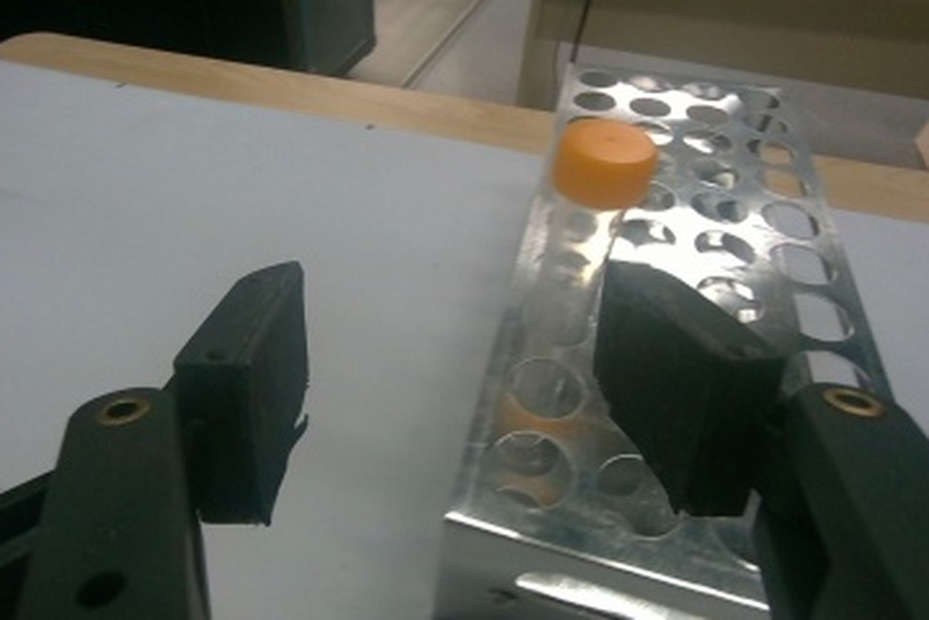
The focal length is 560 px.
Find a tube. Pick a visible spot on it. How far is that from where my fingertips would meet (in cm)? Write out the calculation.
Where the fingertips would meet: pixel (456, 342), depth ≈ 11.2 cm
Tube: pixel (605, 164), depth ≈ 11.4 cm
Forward = object depth − fingertip depth = 11.4 − 11.2 = 0.2 cm
Right of the fingertips ≈ 3.0 cm
Down from the fingertips ≈ -3.6 cm
Straight-line distance = √(forward² + right² + down²) = √(0.2² + 3.0² + (-3.6)²) = 4.7 cm
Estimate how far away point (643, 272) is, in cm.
9.5
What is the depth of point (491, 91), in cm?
192.3
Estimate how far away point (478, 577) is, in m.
0.132
